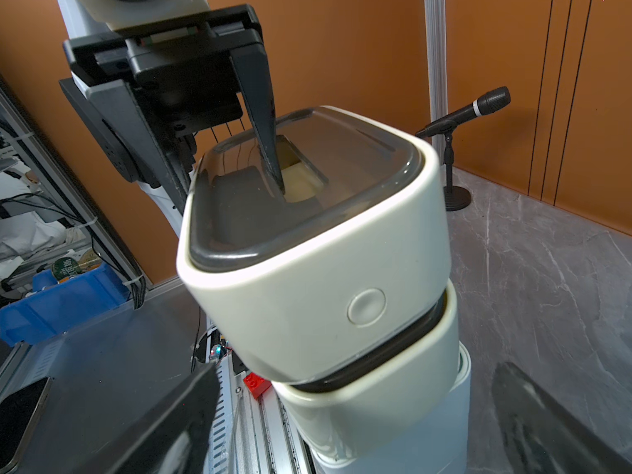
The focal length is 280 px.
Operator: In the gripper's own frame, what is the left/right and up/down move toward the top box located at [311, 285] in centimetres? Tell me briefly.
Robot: It needs 1.6 cm to the left and 2.5 cm up.
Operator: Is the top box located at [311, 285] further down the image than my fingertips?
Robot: No.
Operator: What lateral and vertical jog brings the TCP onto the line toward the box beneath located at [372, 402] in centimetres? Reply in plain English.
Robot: 0.7 cm to the right and 5.5 cm down, then it's aligned.
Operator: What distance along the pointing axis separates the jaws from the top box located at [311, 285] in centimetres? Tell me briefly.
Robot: Still 1.4 cm.
